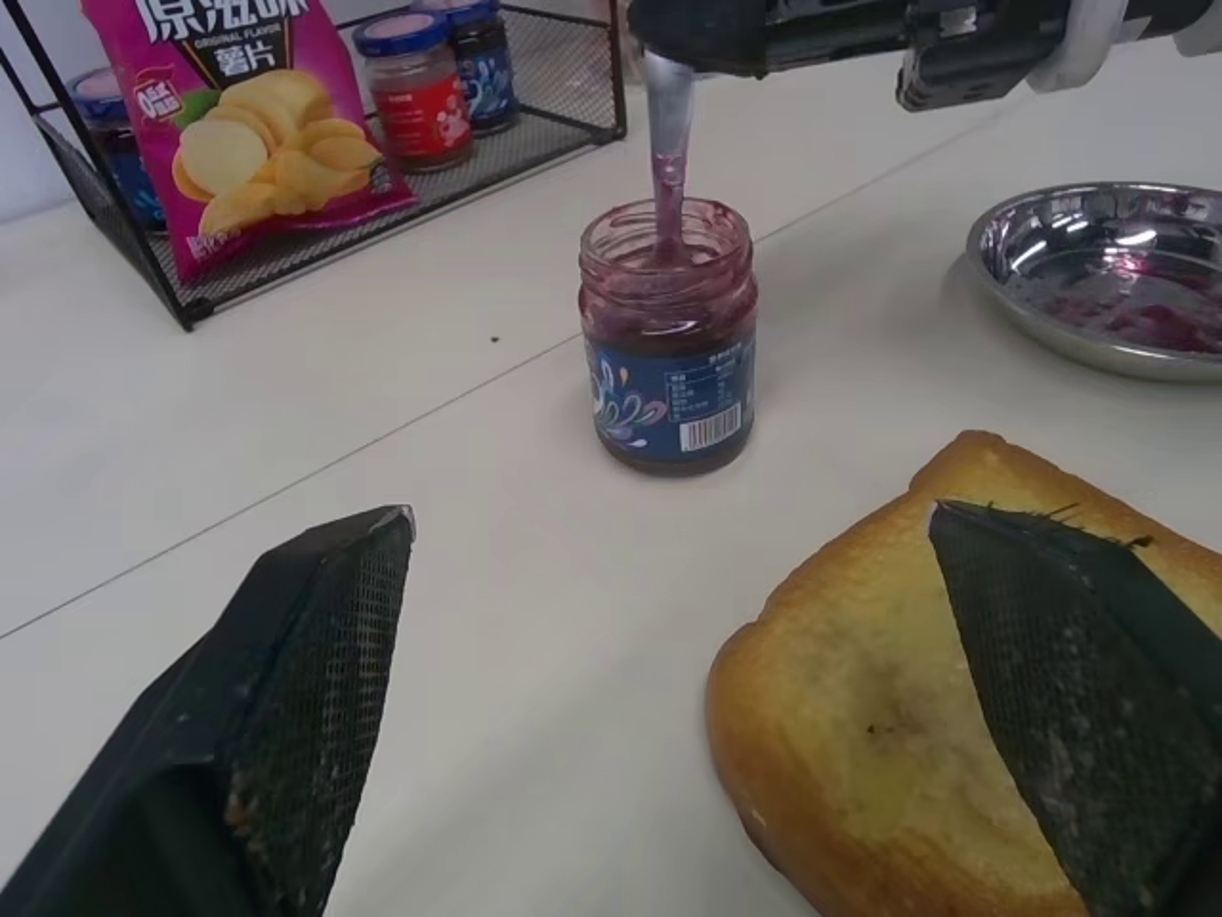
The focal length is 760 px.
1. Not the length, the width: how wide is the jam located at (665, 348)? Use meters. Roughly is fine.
About 0.05 m, judging by the image.
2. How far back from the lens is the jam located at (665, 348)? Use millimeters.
The jam located at (665, 348) sits about 228 mm away.
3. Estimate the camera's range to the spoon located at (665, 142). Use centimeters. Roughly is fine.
The depth is 22 cm.
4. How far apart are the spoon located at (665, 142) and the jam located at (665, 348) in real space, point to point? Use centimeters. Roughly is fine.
I'd say 6 cm.
